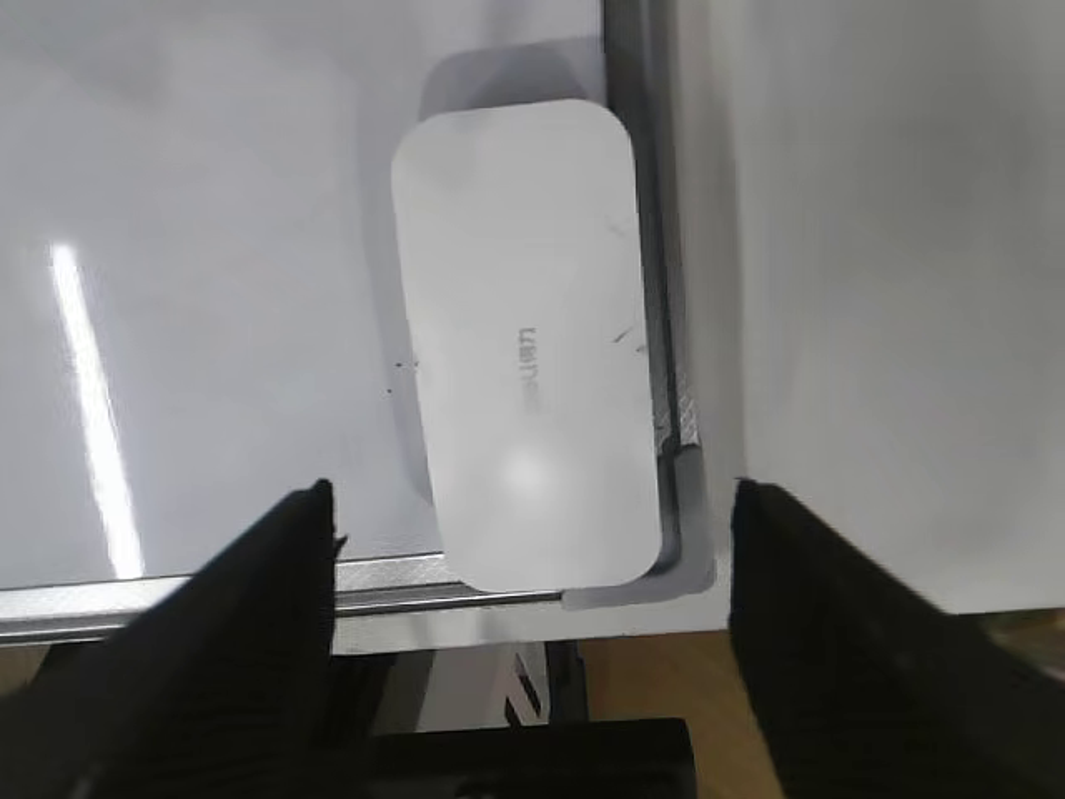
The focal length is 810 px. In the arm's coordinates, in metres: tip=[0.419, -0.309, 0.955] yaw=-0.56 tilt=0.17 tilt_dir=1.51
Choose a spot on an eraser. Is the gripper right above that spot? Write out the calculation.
Eraser: at (525, 340)
Spot straight below the gripper: (551, 368)
Gap right in the picture ≈ -0.007 m
Gap up in the picture ≈ 0.007 m
Picture right, in the arm's axes = (cos(yaw), sin(yaw)) = (cos(-0.56), sin(-0.56)) = (0.847, -0.531)
Picture up, in the arm's axes = (-sin(yaw), cos(yaw)) = (0.531, 0.847)
Move = gap right × picture right + gap up × picture up = -0.007 × (0.847, -0.531) + 0.007 × (0.531, 0.847) = (-0.002, 0.010) m
Target = tip + move = (0.419, -0.309) + (-0.002, 0.010) = (0.417, -0.299) m
Length of the move = √((-0.002)² + 0.010²) = 0.010 m
Lined up (within 0.02 m)? 0.010 < 0.02, so yes
